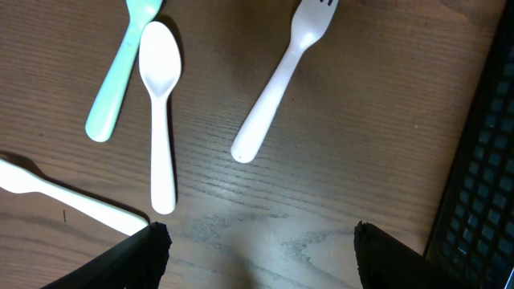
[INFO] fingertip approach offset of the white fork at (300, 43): 5.4 in
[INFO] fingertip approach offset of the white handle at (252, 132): 5.0 in
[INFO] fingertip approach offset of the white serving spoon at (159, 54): 5.3 in
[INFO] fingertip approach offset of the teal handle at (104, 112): 5.2 in
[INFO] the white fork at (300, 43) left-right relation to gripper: right
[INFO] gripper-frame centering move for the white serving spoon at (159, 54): left: 3.0 in; up: 1.8 in
